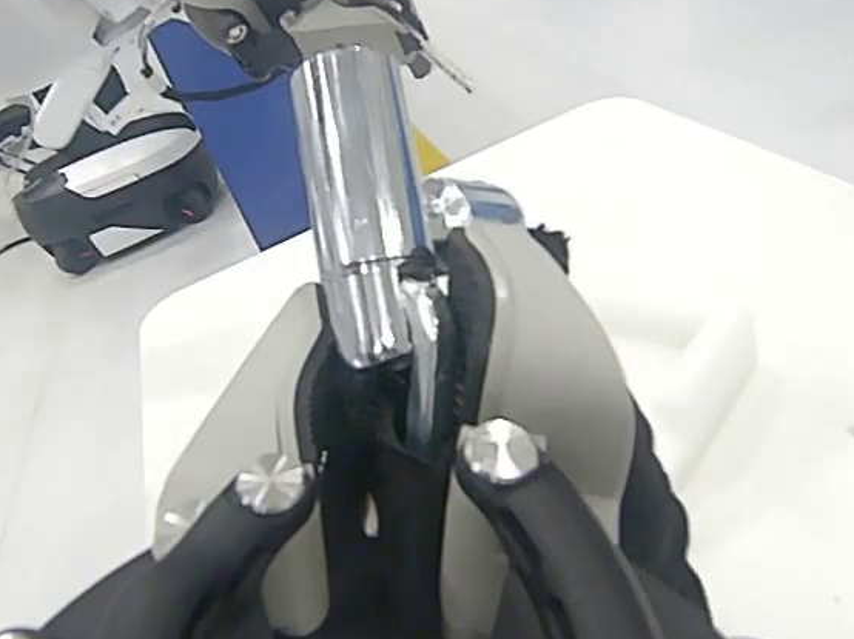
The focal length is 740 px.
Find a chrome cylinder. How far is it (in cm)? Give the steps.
Pixel: (353, 204)
Endpoints: (310, 215), (420, 197)
Apparent size = √((420 − 310)² + (215 − 197)²) = 111 px
Real size ≈ 1.7 cm
Depth = focal length × real size / apparent size = 740 × 1.7 / 111 = 11.3 cm
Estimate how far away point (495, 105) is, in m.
2.766
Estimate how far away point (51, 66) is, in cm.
42.7
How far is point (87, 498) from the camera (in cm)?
179.4
